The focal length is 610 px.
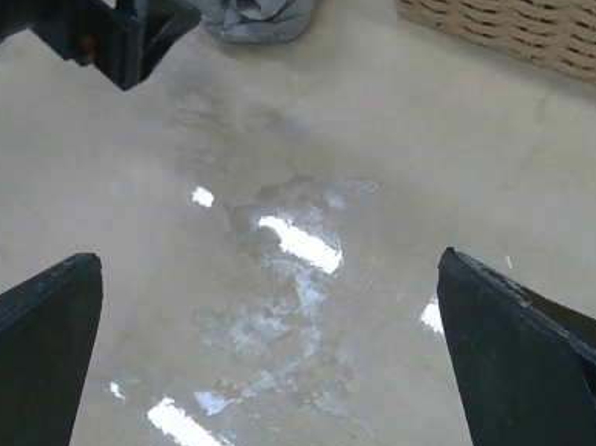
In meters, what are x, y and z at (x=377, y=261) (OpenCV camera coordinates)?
(0.056, 0.027, 0.433)

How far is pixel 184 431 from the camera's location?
430 mm

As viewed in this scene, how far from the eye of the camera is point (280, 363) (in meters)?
0.43

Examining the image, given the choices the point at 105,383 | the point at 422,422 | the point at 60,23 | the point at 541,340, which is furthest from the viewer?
the point at 105,383

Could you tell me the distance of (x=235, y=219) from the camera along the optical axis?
1.532ft

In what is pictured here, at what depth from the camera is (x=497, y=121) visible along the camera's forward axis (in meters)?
0.44

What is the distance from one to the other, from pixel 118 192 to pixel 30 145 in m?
0.11

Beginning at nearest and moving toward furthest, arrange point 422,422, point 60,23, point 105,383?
point 60,23 < point 422,422 < point 105,383

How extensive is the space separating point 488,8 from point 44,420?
39.4 cm

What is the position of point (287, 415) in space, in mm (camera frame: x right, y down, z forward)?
(-7, 130, 418)

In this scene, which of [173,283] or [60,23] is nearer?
[60,23]

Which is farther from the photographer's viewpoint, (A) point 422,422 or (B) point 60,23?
(A) point 422,422

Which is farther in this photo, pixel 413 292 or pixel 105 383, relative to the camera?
pixel 105 383

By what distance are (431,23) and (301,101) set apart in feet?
0.38

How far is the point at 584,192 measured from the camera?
41.4 cm

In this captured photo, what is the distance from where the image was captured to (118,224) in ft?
1.60

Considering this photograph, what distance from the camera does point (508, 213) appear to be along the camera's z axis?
0.42m

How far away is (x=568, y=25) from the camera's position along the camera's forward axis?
15.25 inches

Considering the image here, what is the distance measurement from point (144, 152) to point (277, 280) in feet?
0.53

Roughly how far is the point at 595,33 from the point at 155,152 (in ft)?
1.10

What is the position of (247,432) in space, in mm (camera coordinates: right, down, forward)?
(-35, 143, 420)

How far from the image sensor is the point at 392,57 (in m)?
0.48

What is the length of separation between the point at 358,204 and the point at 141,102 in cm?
21.4
